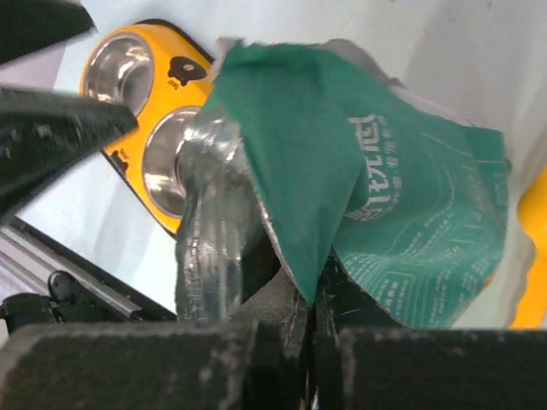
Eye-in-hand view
When the surface at (208, 40) and the surface at (373, 17) are compared by distance to the camera, the closer is the surface at (373, 17).
The range from the camera to the surface at (76, 122) is 15.4 centimetres.
From the look of it, the surface at (539, 139) is 38.6 centimetres from the camera.
A string stretched from the surface at (306, 278) to the surface at (201, 20) would measure 57.8 centimetres.
Between the surface at (201, 20) and the surface at (32, 5), the more distant from the lens is the surface at (201, 20).
